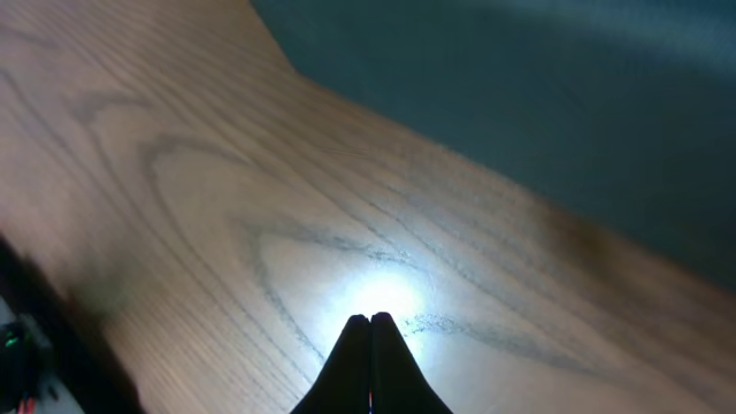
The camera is 16 cm above the table.
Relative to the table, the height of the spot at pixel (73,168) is 0 cm.
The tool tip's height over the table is 8 cm.
